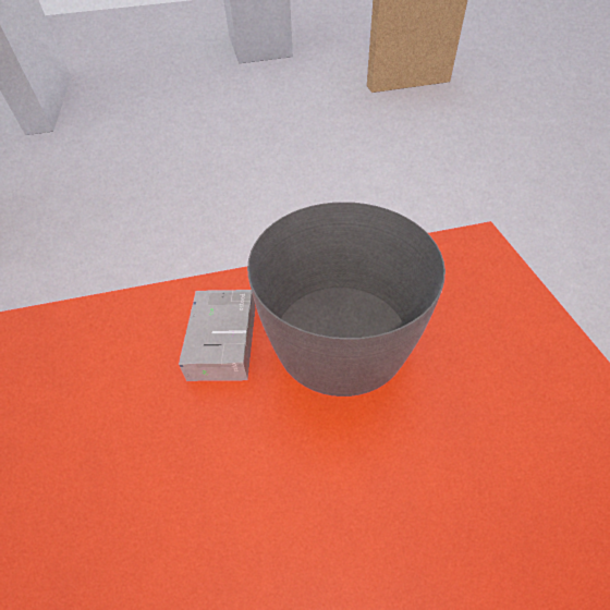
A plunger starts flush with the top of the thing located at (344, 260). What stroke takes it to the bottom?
0.132 meters
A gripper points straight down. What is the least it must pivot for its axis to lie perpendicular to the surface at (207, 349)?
0°
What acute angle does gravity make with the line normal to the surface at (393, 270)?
81°
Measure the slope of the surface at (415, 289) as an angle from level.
82°
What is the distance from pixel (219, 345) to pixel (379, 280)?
0.228 meters
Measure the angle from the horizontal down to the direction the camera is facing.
49°
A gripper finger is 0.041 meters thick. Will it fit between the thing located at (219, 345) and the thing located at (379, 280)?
No
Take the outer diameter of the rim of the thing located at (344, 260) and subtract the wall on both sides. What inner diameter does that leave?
0.202 meters
